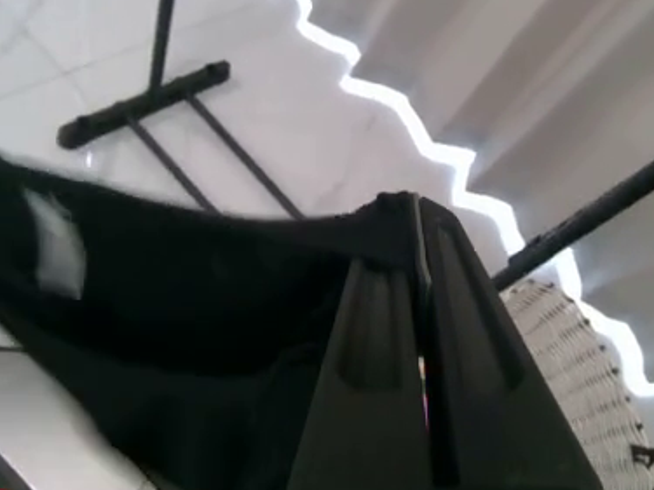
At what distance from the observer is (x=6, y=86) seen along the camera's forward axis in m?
1.098

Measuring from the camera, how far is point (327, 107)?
1.339 meters

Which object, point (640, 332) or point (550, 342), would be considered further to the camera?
point (640, 332)

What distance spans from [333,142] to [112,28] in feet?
1.763

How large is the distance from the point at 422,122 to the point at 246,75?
448 mm

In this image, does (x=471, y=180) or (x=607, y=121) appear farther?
(x=471, y=180)

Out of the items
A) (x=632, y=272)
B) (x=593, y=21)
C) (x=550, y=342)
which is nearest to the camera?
(x=550, y=342)

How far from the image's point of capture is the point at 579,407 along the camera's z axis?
30.85 inches

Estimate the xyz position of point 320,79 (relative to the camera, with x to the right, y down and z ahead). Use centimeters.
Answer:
(-1.7, -40.5, 136.3)

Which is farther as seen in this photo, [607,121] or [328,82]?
[328,82]

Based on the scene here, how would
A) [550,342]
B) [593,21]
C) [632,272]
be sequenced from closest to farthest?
1. [550,342]
2. [593,21]
3. [632,272]

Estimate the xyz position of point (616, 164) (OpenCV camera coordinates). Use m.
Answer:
(0.607, -0.169, 1.141)

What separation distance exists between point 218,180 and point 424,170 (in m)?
0.495

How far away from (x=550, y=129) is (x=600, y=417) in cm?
67.5

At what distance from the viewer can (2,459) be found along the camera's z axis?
61.9 centimetres

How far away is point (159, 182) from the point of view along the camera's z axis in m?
1.120

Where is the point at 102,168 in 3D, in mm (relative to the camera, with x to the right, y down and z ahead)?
(-429, -148, 1093)

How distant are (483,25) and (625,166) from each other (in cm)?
42.2

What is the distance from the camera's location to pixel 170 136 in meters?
1.174

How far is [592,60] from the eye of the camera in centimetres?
106.0

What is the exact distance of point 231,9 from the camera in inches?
53.58

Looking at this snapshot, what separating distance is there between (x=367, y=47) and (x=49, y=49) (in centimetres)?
70.7

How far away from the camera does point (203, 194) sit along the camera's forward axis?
1145 mm
